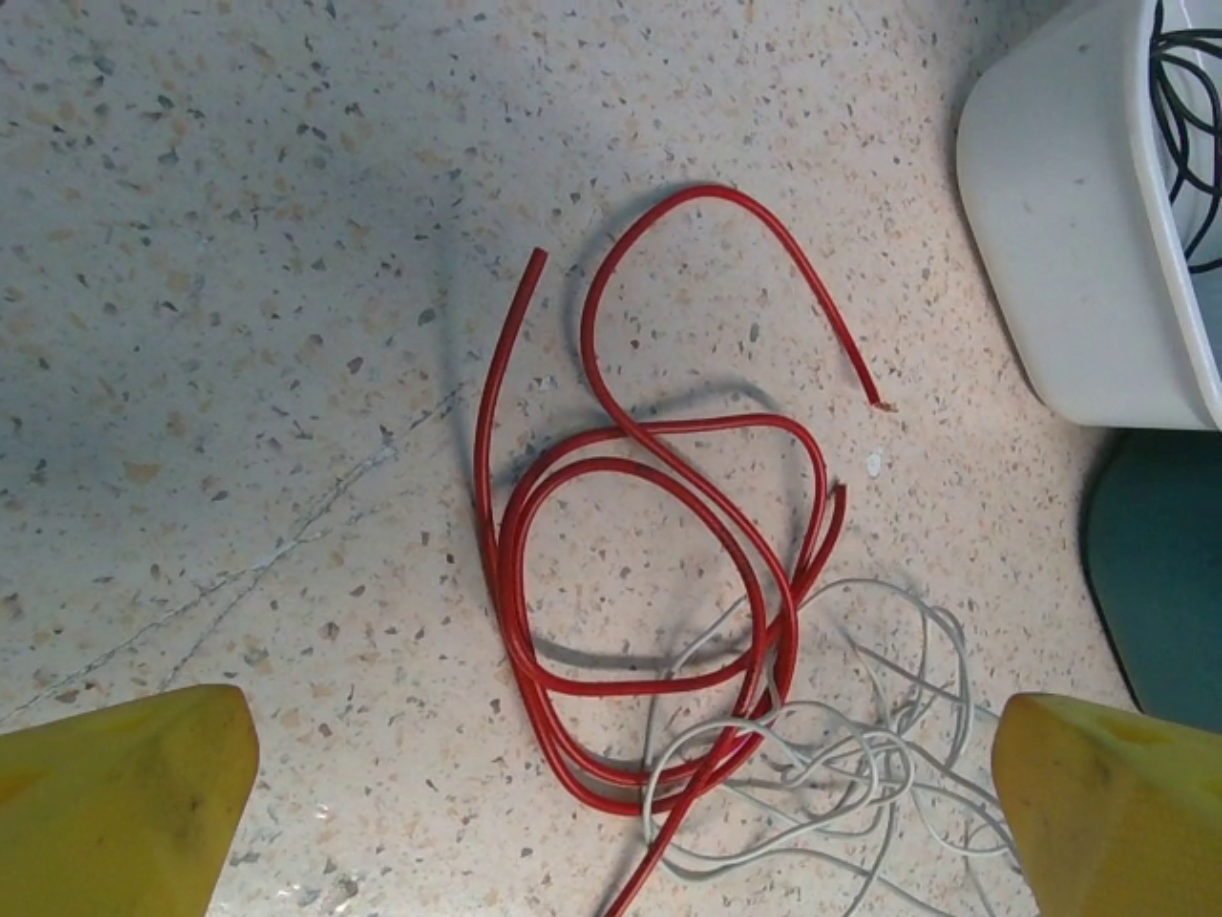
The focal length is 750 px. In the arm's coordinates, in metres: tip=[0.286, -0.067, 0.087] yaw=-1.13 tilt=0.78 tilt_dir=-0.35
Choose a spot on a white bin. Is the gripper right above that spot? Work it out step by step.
White bin: at (1062, 186)
Spot straight below the gripper: (415, 633)
Offset right in the picture: about 0.184 m
Offset up in the picture: about 0.123 m
Picture right, in the arm's axes = (cos(yaw), sin(yaw)) = (cos(-1.13), sin(-1.13)) = (0.427, -0.904)
Picture up, in the arm's axes = (-sin(yaw), cos(yaw)) = (0.904, 0.427)
Move = offset right * picture right + offset up * picture up = 0.184 * (0.427, -0.904) + 0.123 * (0.904, 0.427) = (0.190, -0.114) m
Goal = tip + move = (0.286, -0.067) + (0.190, -0.114) = (0.476, -0.181) m
Length of the move = sqrt(0.190^2 + (-0.114)^2) = 0.222 m
Lined up (within 0.02 m)? 0.222 >= 0.02, so no
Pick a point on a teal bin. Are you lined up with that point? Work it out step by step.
Teal bin: at (1152, 526)
Spot straight below the gripper: (415, 633)
Offset right in the picture: about 0.271 m
Offset up in the picture: about 0.017 m
Picture right, in the arm's axes = (cos(yaw), sin(yaw)) = (cos(-1.13), sin(-1.13)) = (0.427, -0.904)
Picture up, in the arm's axes = (-sin(yaw), cos(yaw)) = (0.904, 0.427)
Move = offset right * picture right + offset up * picture up = 0.271 * (0.427, -0.904) + 0.017 * (0.904, 0.427) = (0.131, -0.238) m
Goal = tip + move = (0.286, -0.067) + (0.131, -0.238) = (0.417, -0.305) m
Length of the move = sqrt(0.131^2 + (-0.238)^2) = 0.272 m
Lined up (within 0.02 m)? 0.272 >= 0.02, so no
